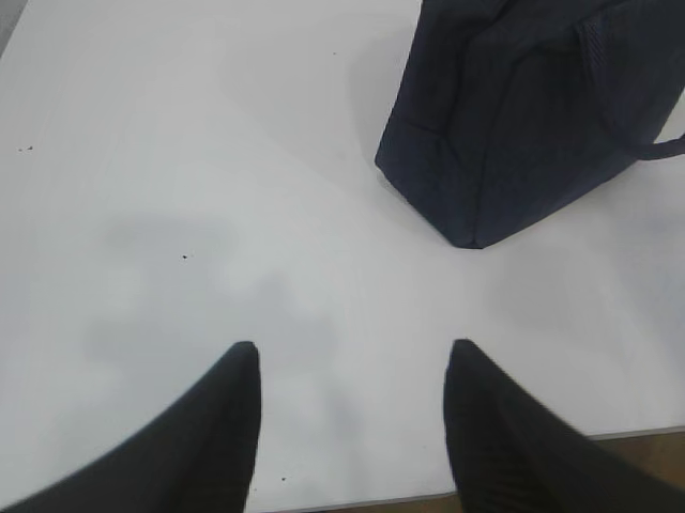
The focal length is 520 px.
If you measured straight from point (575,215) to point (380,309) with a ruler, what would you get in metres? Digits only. 0.193
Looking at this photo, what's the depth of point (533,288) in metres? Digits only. 0.415
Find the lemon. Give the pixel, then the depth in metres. Not in the image
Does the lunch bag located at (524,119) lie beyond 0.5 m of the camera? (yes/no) No
